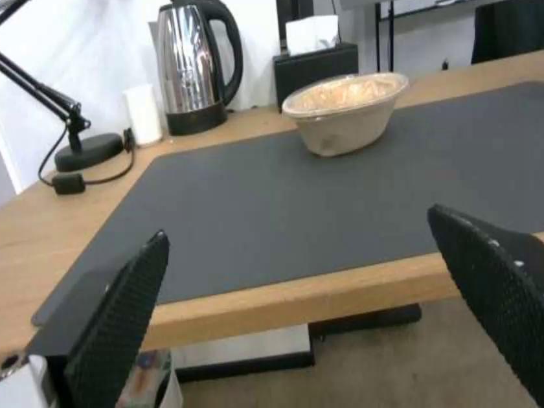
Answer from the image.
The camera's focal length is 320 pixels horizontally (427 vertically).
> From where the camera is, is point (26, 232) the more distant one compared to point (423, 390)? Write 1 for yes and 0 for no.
0
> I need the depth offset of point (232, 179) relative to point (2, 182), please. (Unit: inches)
about -16.9 inches
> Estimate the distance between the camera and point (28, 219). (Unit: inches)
about 18.5 inches
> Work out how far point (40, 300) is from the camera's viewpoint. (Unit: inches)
about 11.7 inches
